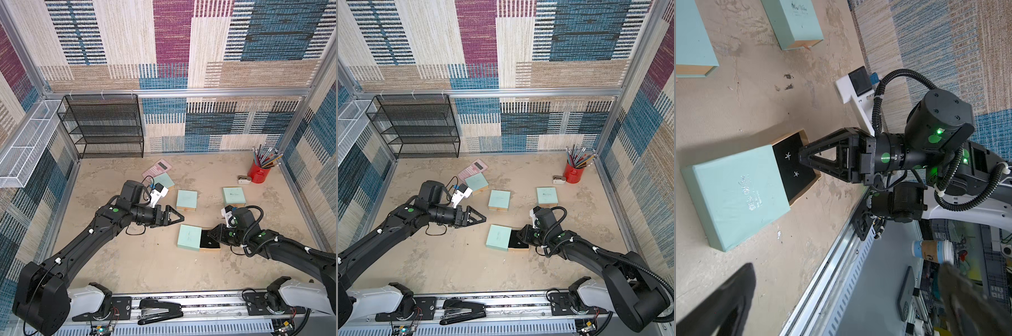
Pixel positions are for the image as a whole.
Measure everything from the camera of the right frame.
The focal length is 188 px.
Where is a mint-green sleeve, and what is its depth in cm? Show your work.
Location: (739, 192)
Edge pixels: (726, 156), (750, 237)
Size in the image = √((750 − 726)² + (237 − 156)²) = 84 px
True size ≈ 8.8 cm
Distance from the camera = focal length × true size / size in the image = 188 × 8.8 / 84 = 19.7 cm
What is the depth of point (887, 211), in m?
0.470
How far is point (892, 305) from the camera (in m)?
0.566
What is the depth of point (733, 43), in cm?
25.0
